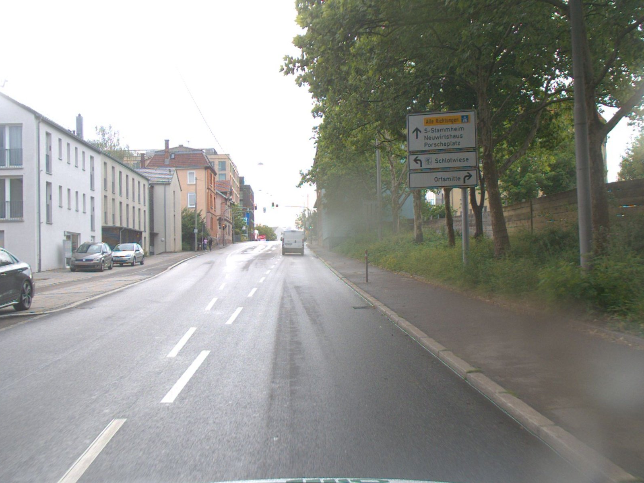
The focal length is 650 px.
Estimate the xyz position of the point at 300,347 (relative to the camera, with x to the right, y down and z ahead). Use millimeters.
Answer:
(-324, 1481, 9531)

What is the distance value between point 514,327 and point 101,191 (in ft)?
137

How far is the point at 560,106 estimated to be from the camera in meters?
26.2

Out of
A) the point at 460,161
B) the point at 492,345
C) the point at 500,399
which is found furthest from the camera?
the point at 460,161

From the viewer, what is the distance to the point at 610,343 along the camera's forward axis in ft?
28.1

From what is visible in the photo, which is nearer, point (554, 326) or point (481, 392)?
point (481, 392)

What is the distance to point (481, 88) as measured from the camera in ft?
72.1

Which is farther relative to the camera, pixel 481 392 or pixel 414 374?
pixel 414 374

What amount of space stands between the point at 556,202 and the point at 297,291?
1149 cm

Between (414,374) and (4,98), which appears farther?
(4,98)

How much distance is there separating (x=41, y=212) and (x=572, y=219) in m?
27.4

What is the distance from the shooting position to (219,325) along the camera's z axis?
1173cm

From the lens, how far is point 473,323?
1095 cm

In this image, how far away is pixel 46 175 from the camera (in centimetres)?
3624

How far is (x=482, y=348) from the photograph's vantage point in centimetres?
876

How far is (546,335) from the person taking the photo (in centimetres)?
941

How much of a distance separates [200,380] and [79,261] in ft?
102

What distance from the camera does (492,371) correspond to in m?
7.23

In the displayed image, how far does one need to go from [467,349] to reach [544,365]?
1334 millimetres

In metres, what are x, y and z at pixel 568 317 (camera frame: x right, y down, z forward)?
(3.98, 1.17, 10.64)

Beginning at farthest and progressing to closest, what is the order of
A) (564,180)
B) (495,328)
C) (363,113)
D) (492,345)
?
(564,180)
(363,113)
(495,328)
(492,345)

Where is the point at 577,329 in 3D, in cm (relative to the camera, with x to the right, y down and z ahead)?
(384, 126, 990)

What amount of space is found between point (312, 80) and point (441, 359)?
247 inches
